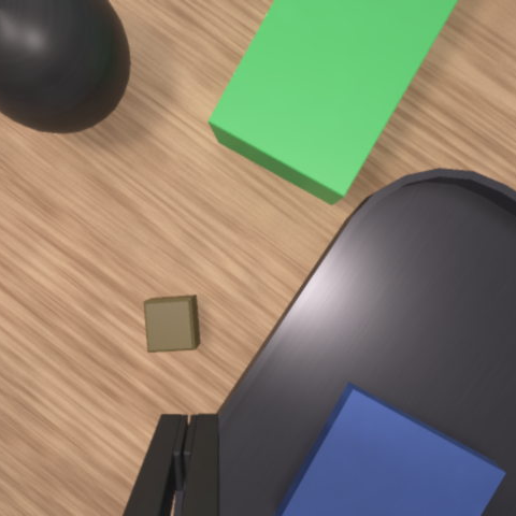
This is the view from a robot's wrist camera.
Between the ball seen at (45, 59) and the block seen at (172, 324), which lies closer to the gripper fingers? the block
How far are the gripper fingertips from the block seen at (324, 86) (cm)? 12.1 cm
Estimate the sideways and vertical offset of the tile seen at (387, 467) from the gripper's line of sight. Use cm. right: 7.3 cm, down: 3.8 cm
How far laterally do the gripper fingers have to travel to be aligned with the tray seen at (478, 355) (cm)? right: 11.1 cm
How big is the sideways gap from the hand to point (447, 373), and which way (cm)? right: 9.9 cm
In the approach direction, what's the distance between the fingertips and the tile seen at (387, 467) (cm)? 2.6 cm
From the tips of the fingers, how far forward along the approach axis is the tray seen at (478, 355) (cm)? 4.2 cm
Looking at the wrist camera feed, what's the up/down separation between the tray seen at (478, 355) and the gripper's pointing line (cm)? up: 0.2 cm
